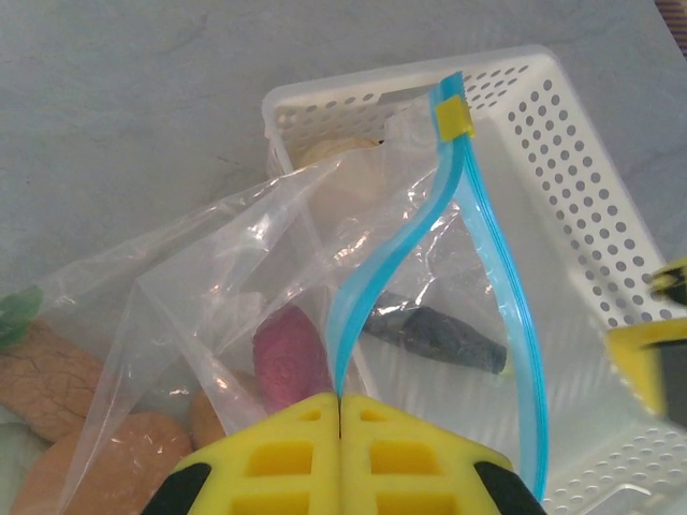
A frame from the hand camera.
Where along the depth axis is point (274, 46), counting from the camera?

~37.4cm

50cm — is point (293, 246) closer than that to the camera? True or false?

true

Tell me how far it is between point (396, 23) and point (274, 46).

~13.2cm

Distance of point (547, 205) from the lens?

~39.7cm

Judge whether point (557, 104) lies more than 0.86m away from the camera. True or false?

false

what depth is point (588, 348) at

~37.1cm

